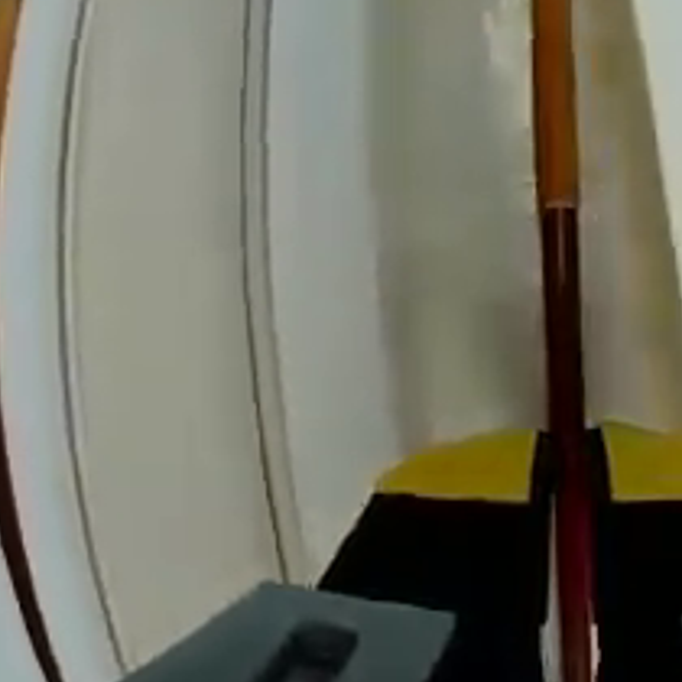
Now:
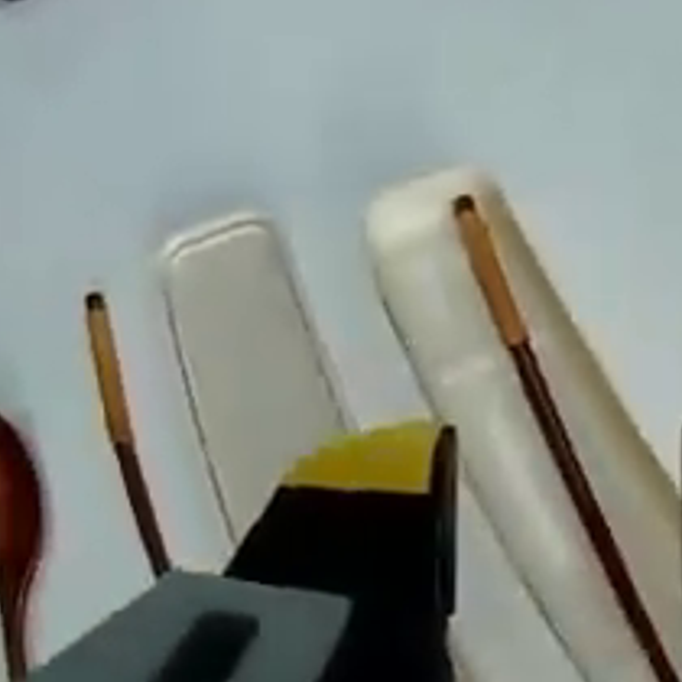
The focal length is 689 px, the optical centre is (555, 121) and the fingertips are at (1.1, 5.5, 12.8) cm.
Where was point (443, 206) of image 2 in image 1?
out of view
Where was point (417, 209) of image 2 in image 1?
out of view
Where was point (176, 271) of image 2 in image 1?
out of view
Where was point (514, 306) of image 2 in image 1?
[572, 110]
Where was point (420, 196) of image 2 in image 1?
out of view
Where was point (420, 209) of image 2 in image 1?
out of view
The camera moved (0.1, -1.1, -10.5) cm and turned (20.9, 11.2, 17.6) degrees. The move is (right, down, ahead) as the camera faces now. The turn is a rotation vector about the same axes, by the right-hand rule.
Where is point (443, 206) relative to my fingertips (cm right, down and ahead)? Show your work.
Same point in image 1: out of view, so can't triangulate
Depth ≈ 25.0 cm
Right of the camera = (x − centre x) × depth ÷ focal length = (443 − 555) × 25.0 ÷ 689 = -4.1 cm
Down from the camera = (y − centre y) × depth ÷ focal length = (206 − 121) × 25.0 ÷ 689 = 3.1 cm
From the fingertips = (right, down, depth) − fingertips = (-4.1, 3.1, 25.0) − (1.1, 5.5, 12.8) = (-5.2, -2.4, 12.2) cm
Between the fingers? no
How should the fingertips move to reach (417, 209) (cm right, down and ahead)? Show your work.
Same point in image 1: out of view, so can't triangulate
Depth ≈ 24.5 cm
Right of the camera = (x − centre x) × depth ÷ focal length = (417 − 555) × 24.5 ÷ 689 = -4.9 cm
Down from the camera = (y − centre y) × depth ÷ focal length = (209 − 121) × 24.5 ÷ 689 = 3.1 cm
From the fingertips = (right, down, depth) − fingertips = (-4.9, 3.1, 24.5) − (1.1, 5.5, 12.8) = (-6.0, -2.4, 11.7) cm
Between the fingers? no
